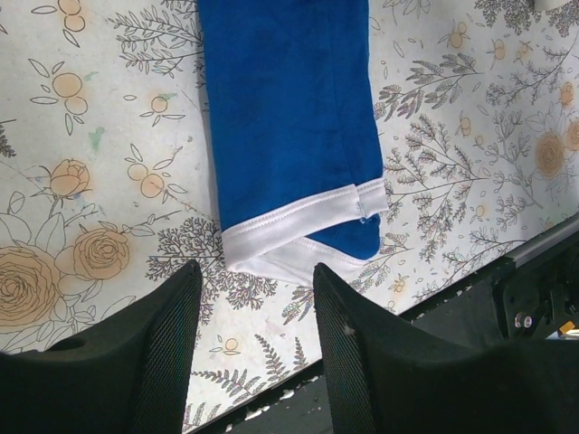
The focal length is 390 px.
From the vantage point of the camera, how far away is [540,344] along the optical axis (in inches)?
1.42

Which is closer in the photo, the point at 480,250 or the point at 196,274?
the point at 196,274

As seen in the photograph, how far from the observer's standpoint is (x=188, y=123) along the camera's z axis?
0.20 meters

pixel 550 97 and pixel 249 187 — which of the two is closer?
pixel 249 187

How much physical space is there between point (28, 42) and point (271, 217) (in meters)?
0.14

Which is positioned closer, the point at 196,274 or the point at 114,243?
the point at 196,274

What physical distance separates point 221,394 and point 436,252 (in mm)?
183

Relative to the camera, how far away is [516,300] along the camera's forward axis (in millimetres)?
328

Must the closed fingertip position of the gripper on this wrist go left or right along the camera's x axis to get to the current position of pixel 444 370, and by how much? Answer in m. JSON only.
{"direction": "right", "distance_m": 0.030}

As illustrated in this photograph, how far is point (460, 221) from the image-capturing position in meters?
0.30

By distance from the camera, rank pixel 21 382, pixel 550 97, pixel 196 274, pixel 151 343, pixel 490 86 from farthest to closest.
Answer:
pixel 550 97
pixel 490 86
pixel 196 274
pixel 151 343
pixel 21 382

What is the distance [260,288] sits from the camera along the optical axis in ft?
0.76

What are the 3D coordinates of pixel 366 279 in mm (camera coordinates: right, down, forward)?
(52, 43, 267)

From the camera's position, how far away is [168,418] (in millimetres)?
93

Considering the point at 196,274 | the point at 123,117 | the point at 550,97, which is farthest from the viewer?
the point at 550,97

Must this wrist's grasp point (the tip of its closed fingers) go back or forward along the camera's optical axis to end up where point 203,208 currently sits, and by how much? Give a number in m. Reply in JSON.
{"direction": "forward", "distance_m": 0.063}

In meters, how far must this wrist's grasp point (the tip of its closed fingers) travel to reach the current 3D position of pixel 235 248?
0.06

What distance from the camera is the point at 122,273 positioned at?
0.19 m

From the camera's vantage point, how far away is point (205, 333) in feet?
0.71

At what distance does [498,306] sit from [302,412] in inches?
7.38

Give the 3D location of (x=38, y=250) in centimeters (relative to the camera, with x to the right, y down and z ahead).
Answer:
(-11.9, 1.6, 17.5)

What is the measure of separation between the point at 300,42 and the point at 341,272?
0.453 ft

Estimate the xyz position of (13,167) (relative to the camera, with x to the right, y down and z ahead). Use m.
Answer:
(-0.126, -0.023, 0.168)

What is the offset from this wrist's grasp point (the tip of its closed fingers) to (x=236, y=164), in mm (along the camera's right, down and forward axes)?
(-16, -48, 52)

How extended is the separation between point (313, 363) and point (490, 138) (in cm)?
22.0

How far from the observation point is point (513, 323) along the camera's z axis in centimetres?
32.9

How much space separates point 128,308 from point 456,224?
0.876ft
